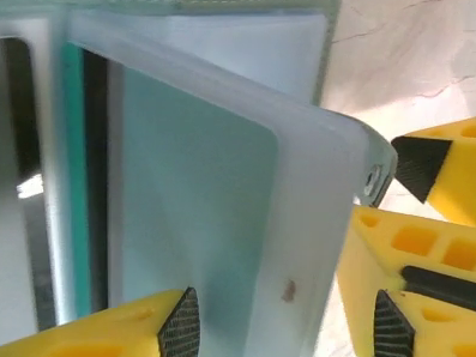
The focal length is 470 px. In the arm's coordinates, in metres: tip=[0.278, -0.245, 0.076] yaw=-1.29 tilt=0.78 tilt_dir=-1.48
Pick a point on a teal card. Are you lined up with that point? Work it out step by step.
Teal card: at (194, 207)
Going straight down, the gripper lands at: (287, 314)
Offset right in the image ≈ -0.004 m
Offset up in the image ≈ 0.018 m
Image right, in the arm's axes = (cos(yaw), sin(yaw)) = (cos(-1.29), sin(-1.29)) = (0.277, -0.961)
Image up, in the arm's axes = (-sin(yaw), cos(yaw)) = (0.961, 0.277)
Move = offset right × image right + offset up × image up = -0.004 × (0.277, -0.961) + 0.018 × (0.961, 0.277) = (0.016, 0.009) m
Goal = tip + move = (0.278, -0.245) + (0.016, 0.009) = (0.294, -0.236) m
Length of the move = √(0.016² + 0.009²) = 0.018 m
Lined up (within 0.02 m)? 0.018 < 0.02, so yes
